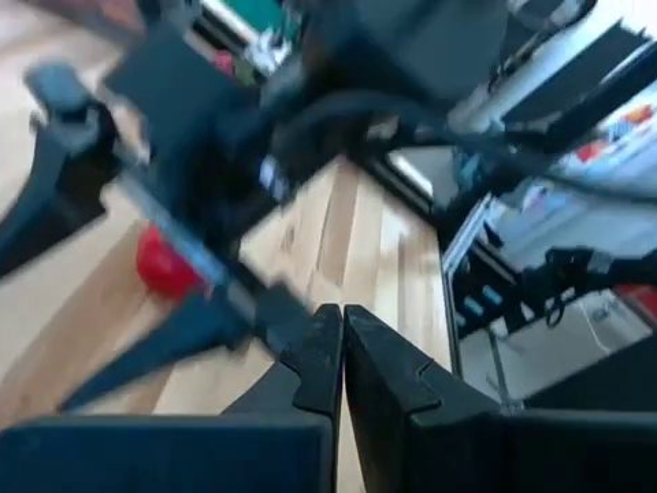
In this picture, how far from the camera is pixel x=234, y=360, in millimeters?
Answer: 353
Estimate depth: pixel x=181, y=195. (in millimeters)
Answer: 192
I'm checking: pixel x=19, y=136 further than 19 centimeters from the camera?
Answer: Yes
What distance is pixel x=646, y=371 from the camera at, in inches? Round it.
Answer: 71
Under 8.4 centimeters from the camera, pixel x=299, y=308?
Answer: No
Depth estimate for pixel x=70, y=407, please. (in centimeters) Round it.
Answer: 17
